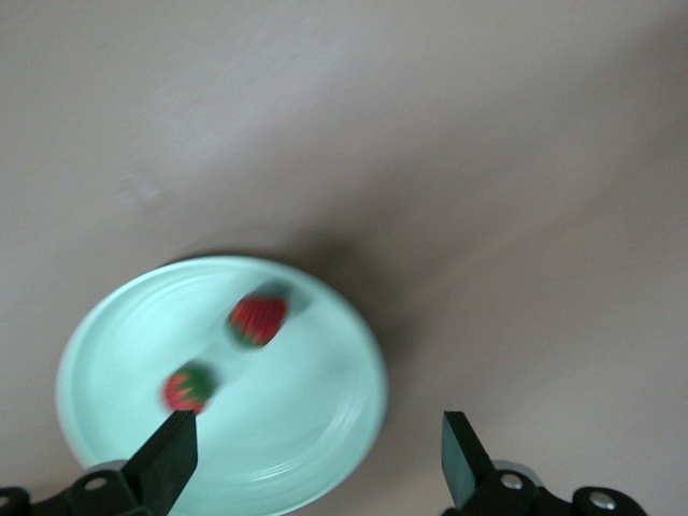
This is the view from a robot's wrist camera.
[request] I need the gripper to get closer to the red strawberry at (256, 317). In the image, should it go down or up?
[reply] up
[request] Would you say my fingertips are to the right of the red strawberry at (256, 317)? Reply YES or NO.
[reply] YES.
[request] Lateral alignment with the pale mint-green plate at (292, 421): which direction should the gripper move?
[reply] left
